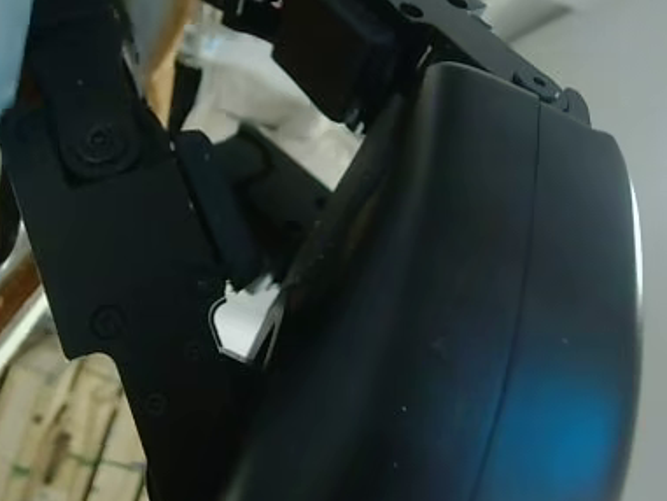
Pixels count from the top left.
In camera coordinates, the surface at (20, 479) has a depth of 246.9 centimeters.
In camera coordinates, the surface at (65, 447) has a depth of 274.6 centimeters.
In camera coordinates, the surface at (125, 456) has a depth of 295.0 centimeters.
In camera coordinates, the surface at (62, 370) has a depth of 254.1 centimeters.
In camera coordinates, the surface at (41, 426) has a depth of 248.3 centimeters.
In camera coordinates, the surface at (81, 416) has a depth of 279.0 centimeters.
